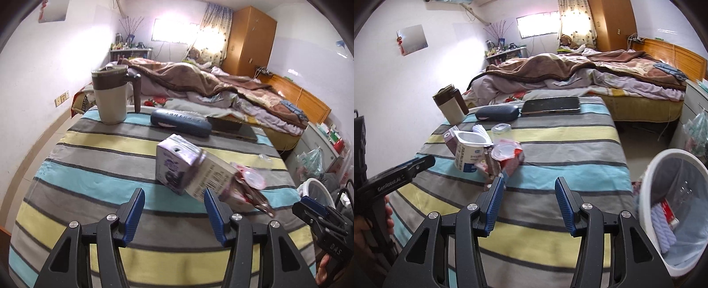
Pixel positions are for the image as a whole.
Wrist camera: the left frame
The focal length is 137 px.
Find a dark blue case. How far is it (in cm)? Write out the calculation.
Pixel: (180, 123)
Edges: (151, 114), (212, 129)
Size in pixels = sqrt((212 - 151)**2 + (129 - 114)**2) = 63 px
True size ~ 14.7 cm
Depth = focal length * true size / size in pixels = 137 * 14.7 / 63 = 32.0 cm
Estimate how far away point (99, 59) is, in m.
1.455
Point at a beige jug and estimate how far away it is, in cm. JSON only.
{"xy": [112, 97], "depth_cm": 25.3}
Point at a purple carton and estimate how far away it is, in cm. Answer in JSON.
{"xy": [171, 165], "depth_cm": 16.8}
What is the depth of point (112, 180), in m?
0.194
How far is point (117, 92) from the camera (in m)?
0.251
